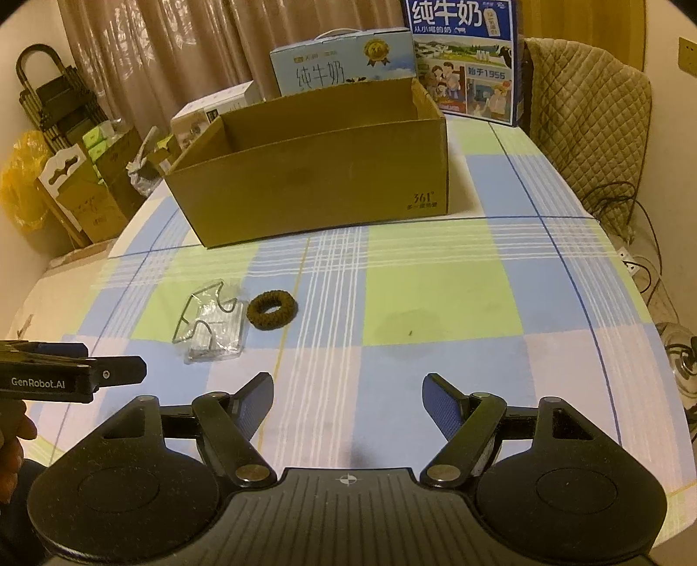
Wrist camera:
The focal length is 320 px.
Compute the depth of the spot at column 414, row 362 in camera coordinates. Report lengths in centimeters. 26.5
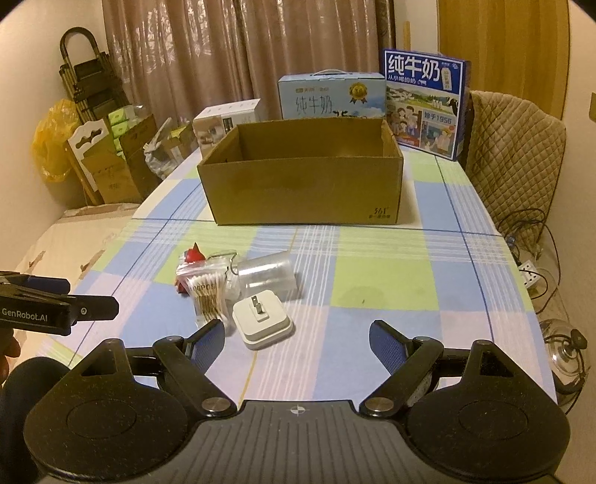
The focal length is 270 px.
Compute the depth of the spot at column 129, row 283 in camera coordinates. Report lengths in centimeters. 42.0
